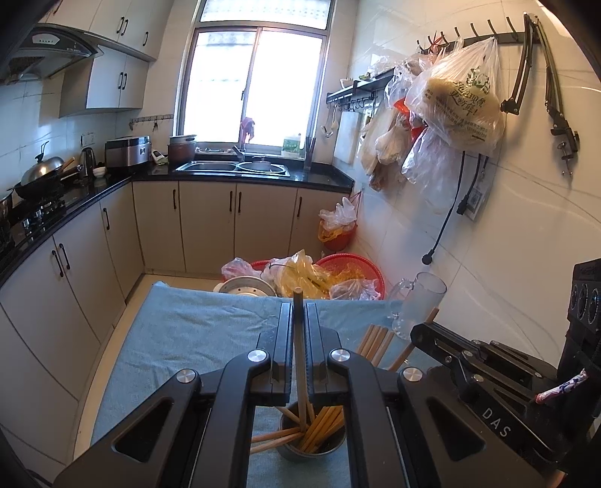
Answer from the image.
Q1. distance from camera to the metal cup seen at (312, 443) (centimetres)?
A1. 22.4

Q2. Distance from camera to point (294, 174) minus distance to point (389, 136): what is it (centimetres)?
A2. 68.1

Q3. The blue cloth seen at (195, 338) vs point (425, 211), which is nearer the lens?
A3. blue cloth seen at (195, 338)

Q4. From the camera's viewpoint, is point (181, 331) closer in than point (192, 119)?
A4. Yes

